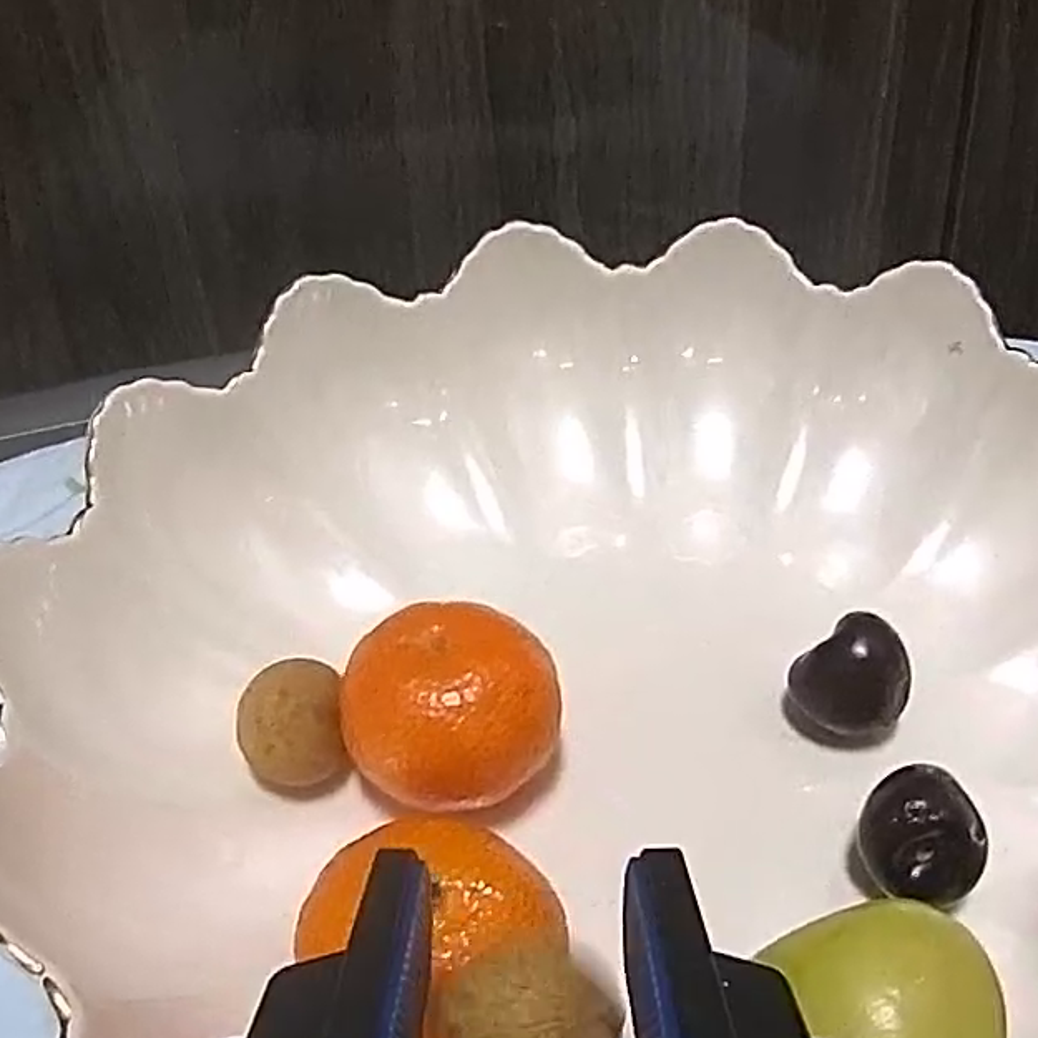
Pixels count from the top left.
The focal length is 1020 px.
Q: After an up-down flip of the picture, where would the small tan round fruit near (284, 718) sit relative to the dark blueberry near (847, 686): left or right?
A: left
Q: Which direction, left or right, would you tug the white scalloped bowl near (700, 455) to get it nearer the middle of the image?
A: left
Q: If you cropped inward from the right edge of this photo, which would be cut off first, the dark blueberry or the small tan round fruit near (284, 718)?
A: the dark blueberry
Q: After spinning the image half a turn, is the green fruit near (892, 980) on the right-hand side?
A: no
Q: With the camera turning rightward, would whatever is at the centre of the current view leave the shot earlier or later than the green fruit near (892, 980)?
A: earlier
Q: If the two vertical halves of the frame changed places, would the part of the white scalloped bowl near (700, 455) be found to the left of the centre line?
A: yes
